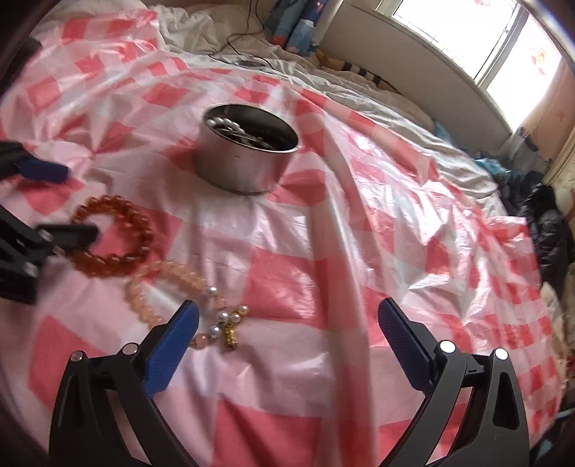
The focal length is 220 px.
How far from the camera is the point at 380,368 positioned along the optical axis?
0.340 feet

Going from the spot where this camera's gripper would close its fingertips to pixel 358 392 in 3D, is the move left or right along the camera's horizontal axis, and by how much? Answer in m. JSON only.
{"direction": "right", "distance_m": 0.037}

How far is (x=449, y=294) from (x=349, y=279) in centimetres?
17.9

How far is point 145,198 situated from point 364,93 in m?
0.822

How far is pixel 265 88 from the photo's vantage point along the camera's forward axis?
1.178 ft

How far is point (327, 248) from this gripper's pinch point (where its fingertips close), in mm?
54

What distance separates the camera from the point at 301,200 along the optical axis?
20.4cm

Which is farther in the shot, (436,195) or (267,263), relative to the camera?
(436,195)

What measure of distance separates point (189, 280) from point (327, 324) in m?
0.090

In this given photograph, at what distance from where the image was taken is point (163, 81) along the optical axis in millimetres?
247

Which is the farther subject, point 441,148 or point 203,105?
point 441,148

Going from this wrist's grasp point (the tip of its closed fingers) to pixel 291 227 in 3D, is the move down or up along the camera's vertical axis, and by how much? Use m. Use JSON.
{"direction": "up", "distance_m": 0.048}

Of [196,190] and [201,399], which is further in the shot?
[196,190]

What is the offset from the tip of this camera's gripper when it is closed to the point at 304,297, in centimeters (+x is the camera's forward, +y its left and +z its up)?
(1.3, -0.9, -0.1)

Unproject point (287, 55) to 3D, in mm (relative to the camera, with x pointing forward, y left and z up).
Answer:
(618, 5, 702)

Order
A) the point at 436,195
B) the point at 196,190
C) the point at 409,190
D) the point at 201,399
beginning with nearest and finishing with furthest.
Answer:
the point at 201,399 → the point at 196,190 → the point at 409,190 → the point at 436,195

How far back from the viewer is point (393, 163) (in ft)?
1.245

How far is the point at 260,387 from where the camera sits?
9.5 centimetres

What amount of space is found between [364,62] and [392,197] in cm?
94.0

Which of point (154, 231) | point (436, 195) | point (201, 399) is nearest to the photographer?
point (201, 399)

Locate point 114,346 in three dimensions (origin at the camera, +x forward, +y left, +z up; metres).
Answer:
(0.081, 0.094, -0.057)

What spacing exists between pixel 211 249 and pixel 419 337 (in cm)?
13.2

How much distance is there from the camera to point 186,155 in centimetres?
19.0

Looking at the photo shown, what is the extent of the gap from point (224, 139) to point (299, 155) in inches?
5.11

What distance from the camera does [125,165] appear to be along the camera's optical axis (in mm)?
154

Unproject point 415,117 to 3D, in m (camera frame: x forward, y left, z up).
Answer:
(0.726, -0.543, 0.531)

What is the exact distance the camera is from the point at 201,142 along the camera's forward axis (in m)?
0.169
